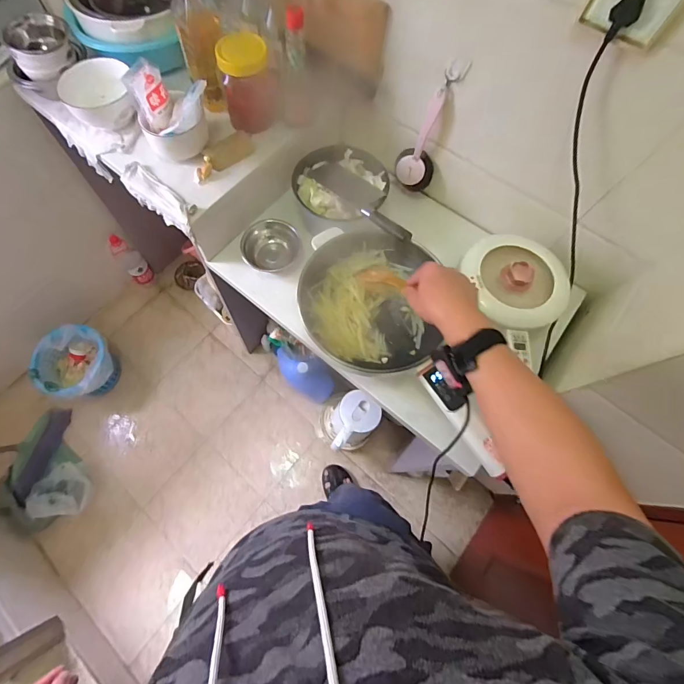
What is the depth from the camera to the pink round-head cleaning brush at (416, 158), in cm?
82.4
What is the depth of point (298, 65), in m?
0.743
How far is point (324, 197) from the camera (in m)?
0.841
